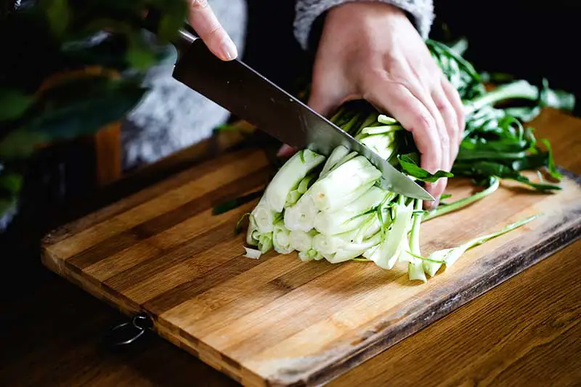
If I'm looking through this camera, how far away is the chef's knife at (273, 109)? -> 771 mm
